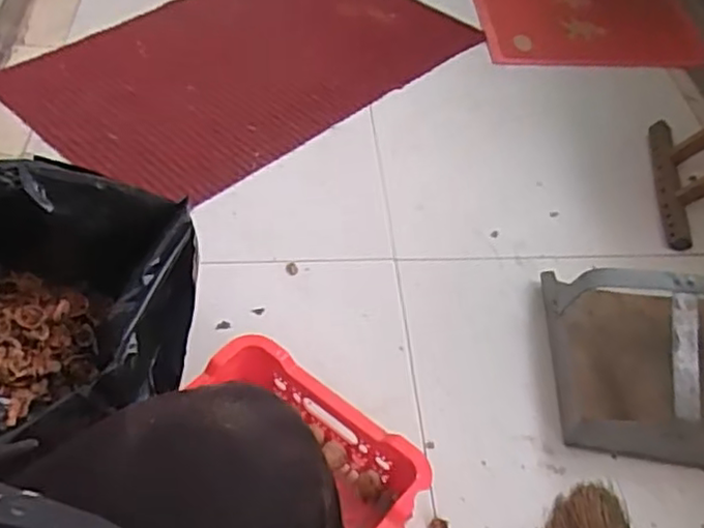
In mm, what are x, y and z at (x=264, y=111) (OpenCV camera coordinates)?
(-162, -273, 1262)

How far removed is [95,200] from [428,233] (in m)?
0.56

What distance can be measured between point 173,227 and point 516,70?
958 mm

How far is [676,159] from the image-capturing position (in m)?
1.19

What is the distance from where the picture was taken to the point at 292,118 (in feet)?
4.12

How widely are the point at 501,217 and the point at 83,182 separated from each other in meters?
0.67

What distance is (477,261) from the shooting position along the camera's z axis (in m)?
1.05

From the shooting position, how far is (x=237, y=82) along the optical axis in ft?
4.26

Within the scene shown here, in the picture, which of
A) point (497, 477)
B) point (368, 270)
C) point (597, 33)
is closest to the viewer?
point (497, 477)

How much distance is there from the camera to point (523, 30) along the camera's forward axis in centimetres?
154.0

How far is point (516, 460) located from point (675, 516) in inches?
7.16

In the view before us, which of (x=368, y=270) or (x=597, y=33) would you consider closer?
(x=368, y=270)

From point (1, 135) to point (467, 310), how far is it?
34.15 inches

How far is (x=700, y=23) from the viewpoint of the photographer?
4.978 feet

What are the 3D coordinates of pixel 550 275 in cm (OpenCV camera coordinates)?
(27.5, 1.8, 99.4)

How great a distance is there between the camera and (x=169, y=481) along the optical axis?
0.29 metres

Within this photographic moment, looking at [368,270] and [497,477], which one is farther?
[368,270]

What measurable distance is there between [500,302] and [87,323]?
55.7 cm

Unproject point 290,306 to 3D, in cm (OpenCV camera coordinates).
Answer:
(-9.0, 6.2, 97.2)

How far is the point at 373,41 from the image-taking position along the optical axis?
1405 mm

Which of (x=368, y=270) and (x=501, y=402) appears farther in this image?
(x=368, y=270)

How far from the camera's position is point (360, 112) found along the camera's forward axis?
127.6 cm

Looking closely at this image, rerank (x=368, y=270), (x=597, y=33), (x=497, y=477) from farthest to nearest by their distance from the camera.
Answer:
1. (x=597, y=33)
2. (x=368, y=270)
3. (x=497, y=477)
